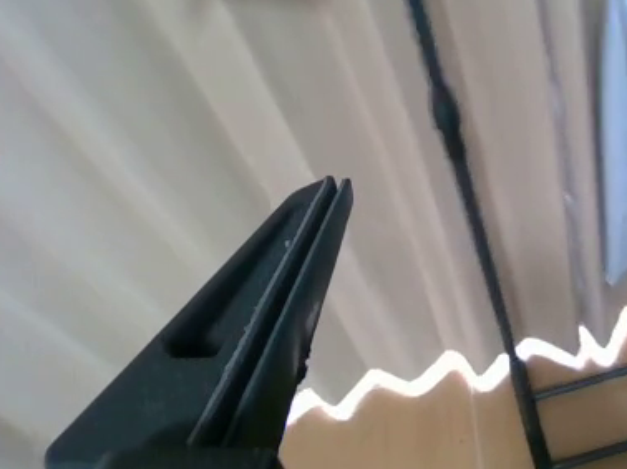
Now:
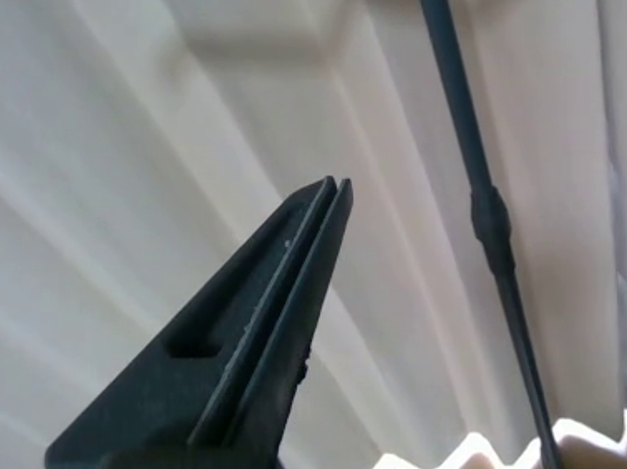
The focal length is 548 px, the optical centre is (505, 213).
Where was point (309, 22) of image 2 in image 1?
out of view
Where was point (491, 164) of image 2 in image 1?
[456, 94]
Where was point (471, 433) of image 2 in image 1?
[448, 350]
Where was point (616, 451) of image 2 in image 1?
[575, 367]
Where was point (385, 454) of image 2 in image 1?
[371, 370]
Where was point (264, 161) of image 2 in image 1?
[268, 81]
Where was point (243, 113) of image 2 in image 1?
[251, 39]
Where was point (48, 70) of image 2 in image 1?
[97, 1]
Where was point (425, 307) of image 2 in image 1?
[403, 225]
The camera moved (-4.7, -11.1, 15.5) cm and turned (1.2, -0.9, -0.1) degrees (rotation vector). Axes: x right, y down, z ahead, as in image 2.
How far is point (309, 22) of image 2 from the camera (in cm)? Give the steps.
Match in image 1: out of view, so can't triangulate
Depth by eye ≈ 57.0 cm
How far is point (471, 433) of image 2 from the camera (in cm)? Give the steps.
Match in image 1: (448, 350)
Lens distortion: small
With the camera's turn undone = (448, 350) rotated by (-1.2, 0.9, 0.1) degrees = (456, 362)
Parallax in y = 362 - 433 = -71 px
Pixels from centre = 362 - 213 = 149 px
Depth = (focal length * move down - pixels from centre * move ahead) / parallax = (548 * (-11.1) - 149 * 15.5) / (-71) = (-6082.8 - 2309.5) / (-71) = -8392.3 / (-71) = 118.2 cm
